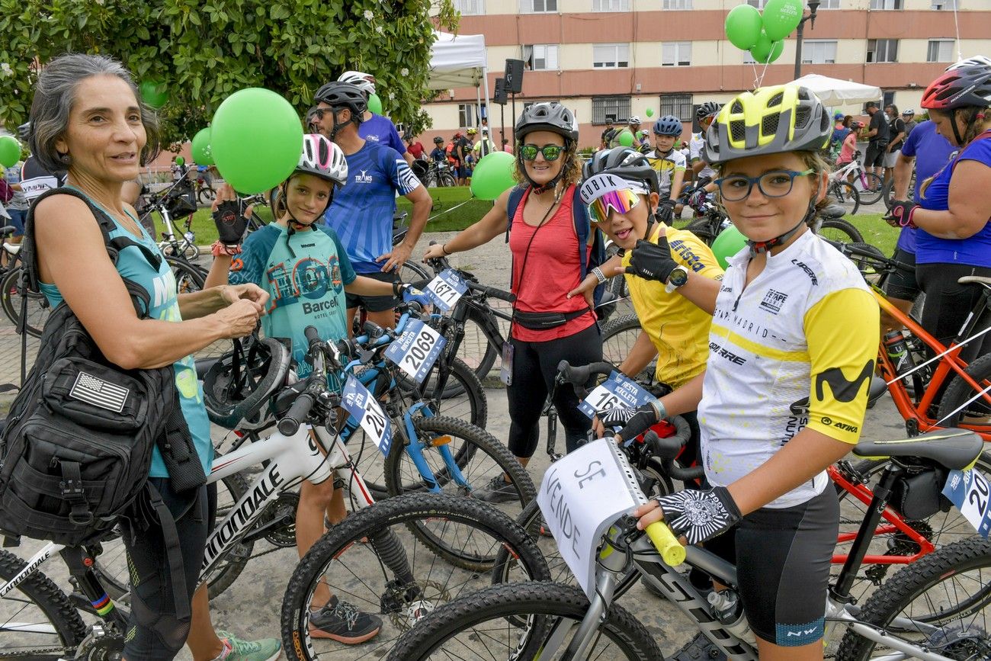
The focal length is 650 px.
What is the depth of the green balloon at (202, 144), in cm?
586.5
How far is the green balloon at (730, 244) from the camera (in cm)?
401.2
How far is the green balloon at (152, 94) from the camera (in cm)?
523.8
